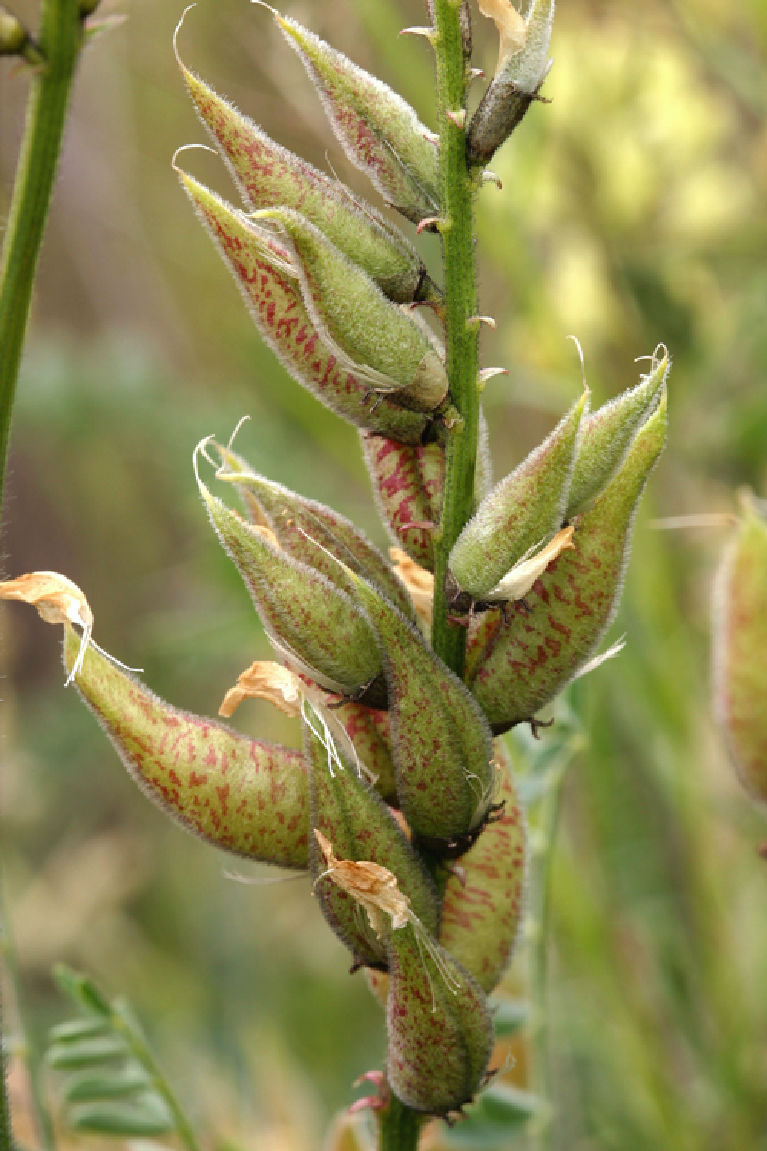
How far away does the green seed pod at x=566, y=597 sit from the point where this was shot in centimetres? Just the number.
10.1

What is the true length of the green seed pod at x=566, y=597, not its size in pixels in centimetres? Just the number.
2.1

